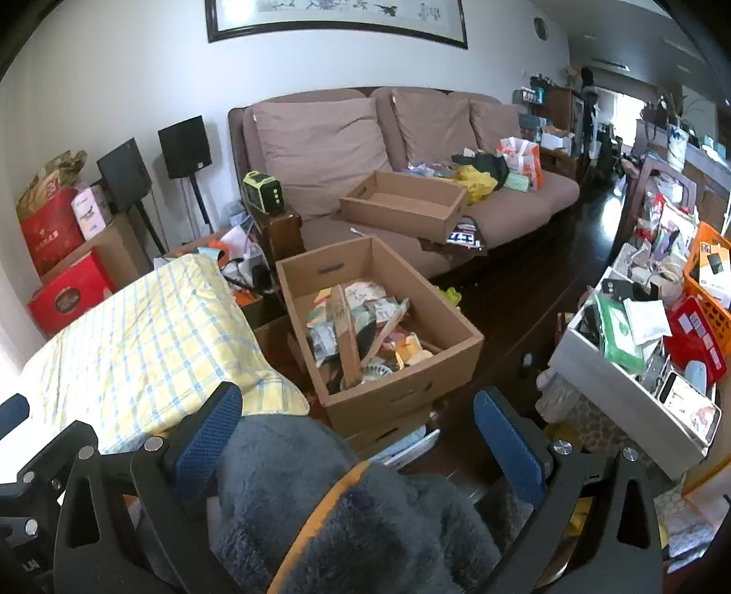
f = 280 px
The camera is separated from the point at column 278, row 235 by 61 cm.
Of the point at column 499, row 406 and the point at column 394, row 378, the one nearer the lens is the point at column 499, row 406.
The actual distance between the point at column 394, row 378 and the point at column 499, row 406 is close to 26 cm.
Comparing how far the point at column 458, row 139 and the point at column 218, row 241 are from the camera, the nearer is the point at column 218, row 241.
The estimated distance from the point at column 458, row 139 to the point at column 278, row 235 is 119 cm.
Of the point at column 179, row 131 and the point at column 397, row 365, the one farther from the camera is the point at column 179, row 131.
